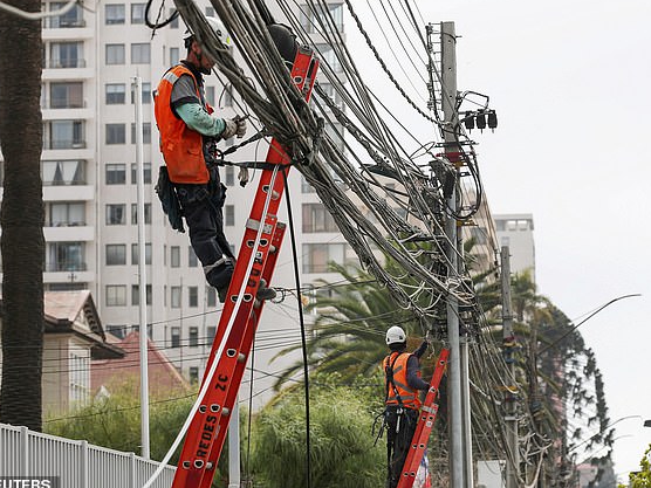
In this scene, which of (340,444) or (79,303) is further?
(79,303)

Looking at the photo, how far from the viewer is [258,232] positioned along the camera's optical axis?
9.87 meters

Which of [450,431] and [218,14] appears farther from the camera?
[450,431]

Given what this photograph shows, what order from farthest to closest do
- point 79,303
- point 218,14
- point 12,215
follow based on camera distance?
point 79,303, point 12,215, point 218,14

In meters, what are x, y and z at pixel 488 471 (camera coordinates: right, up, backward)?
(3.49, -4.85, -31.72)

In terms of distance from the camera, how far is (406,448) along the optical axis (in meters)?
20.3

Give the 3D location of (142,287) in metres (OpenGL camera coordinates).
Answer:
(-5.18, -1.22, -42.00)

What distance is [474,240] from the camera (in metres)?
46.3

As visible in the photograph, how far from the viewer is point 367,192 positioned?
15.3 meters

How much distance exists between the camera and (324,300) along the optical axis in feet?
160

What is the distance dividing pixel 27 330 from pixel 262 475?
20326 millimetres

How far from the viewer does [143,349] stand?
40.8 m

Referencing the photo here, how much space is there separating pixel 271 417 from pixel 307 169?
99.1 feet

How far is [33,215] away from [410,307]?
529 cm

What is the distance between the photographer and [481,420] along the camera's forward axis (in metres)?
32.0

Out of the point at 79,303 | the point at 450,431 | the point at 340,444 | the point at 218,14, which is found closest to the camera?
the point at 218,14

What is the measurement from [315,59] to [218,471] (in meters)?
28.4

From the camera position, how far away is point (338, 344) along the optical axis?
159ft

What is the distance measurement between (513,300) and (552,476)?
8.80 meters

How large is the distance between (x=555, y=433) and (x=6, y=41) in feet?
146

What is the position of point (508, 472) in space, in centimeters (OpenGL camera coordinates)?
(439, -546, -3554)

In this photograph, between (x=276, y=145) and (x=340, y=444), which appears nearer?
(x=276, y=145)

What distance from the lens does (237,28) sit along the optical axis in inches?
350
